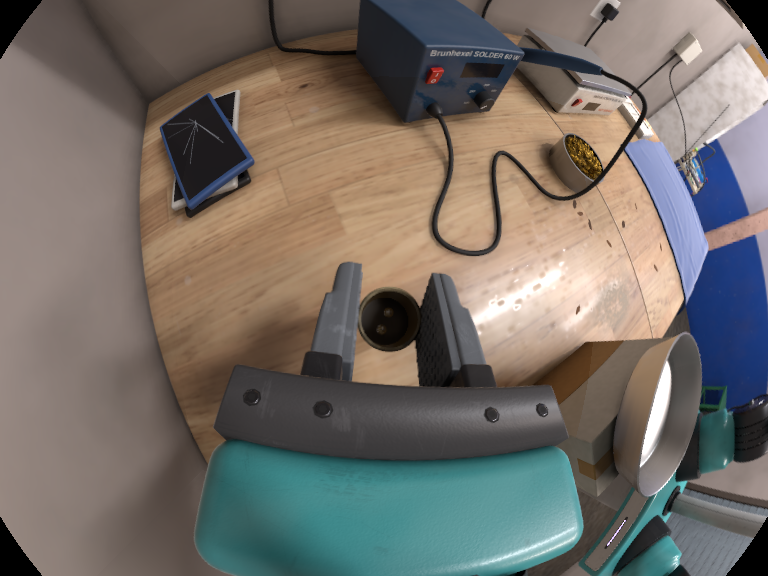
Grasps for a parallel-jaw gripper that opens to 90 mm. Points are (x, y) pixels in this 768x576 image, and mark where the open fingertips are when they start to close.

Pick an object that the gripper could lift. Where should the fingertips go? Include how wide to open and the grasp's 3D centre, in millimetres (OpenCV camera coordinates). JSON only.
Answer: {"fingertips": [[170, 178], [244, 126]], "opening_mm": 87, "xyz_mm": [-168, -129, 193]}

